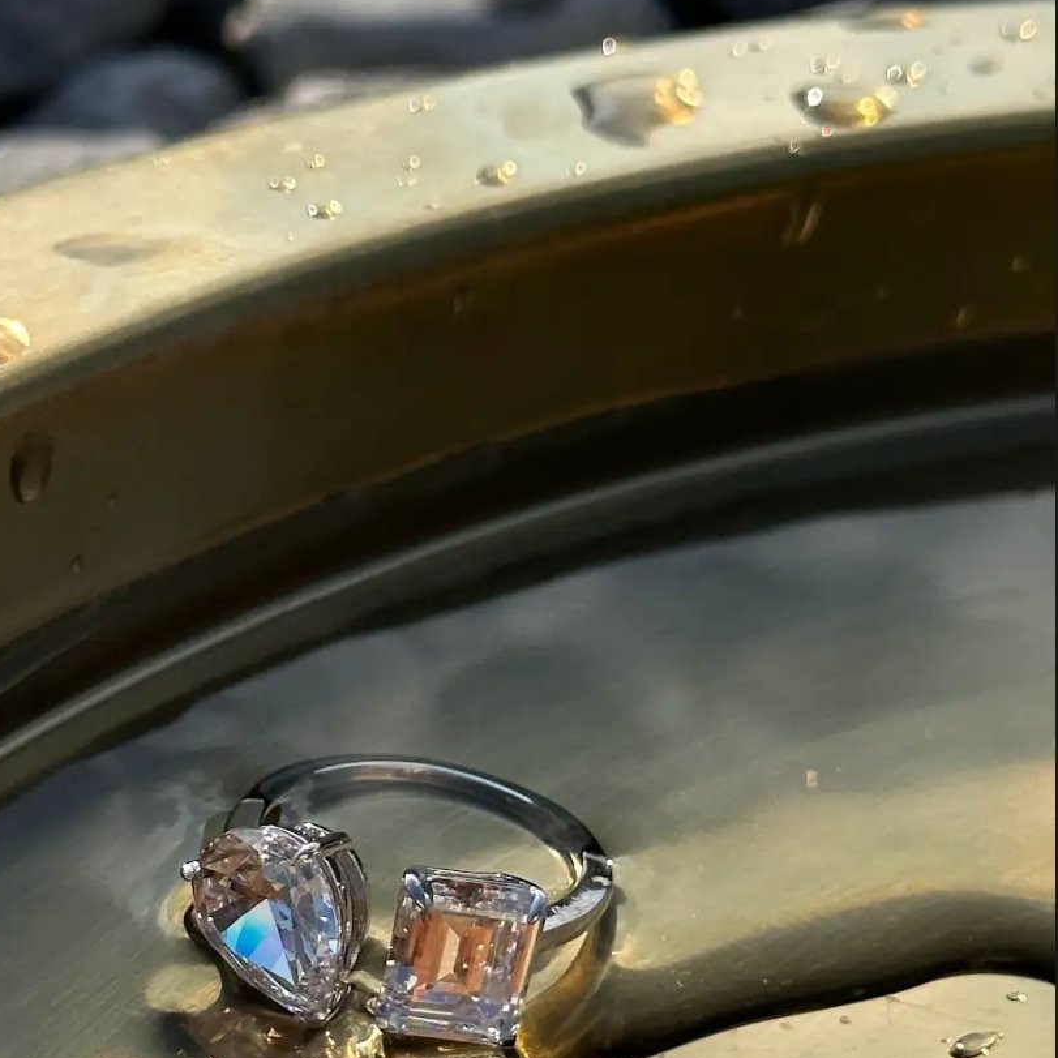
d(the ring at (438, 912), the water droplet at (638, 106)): 0.07 meters
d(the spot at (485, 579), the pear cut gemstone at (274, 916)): 0.04 meters
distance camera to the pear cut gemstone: 0.16 meters
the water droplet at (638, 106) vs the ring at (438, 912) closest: the ring
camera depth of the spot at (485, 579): 0.19 meters
